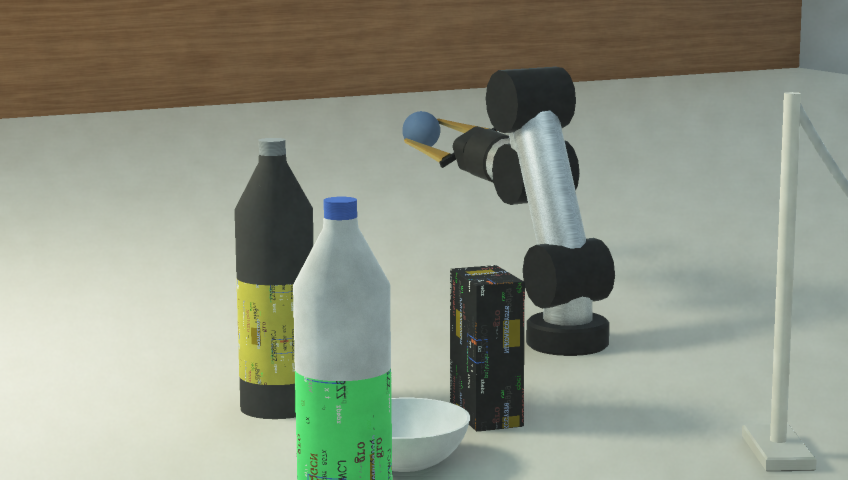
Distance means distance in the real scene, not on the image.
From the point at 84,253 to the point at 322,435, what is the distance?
1.329 metres

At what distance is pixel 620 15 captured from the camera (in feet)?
16.832

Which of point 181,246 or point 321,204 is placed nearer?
point 181,246

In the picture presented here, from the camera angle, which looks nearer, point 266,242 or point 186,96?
point 266,242

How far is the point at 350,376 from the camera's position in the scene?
4.810 ft

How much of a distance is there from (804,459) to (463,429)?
1.143ft

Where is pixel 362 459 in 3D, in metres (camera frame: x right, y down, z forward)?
(-0.055, 0.198, 1.486)

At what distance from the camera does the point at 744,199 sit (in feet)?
10.355

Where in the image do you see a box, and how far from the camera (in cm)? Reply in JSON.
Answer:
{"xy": [487, 346], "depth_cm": 179.3}

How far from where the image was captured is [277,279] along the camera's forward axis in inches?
71.79

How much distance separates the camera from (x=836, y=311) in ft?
7.601

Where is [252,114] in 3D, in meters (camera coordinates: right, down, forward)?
(-0.457, -0.335, 4.397)

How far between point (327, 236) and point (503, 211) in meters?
1.600

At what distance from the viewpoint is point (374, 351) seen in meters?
1.473

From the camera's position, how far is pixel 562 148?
7.022 ft

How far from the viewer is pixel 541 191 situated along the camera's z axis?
83.54 inches

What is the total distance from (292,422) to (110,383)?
27.8cm

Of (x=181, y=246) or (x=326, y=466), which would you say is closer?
(x=326, y=466)
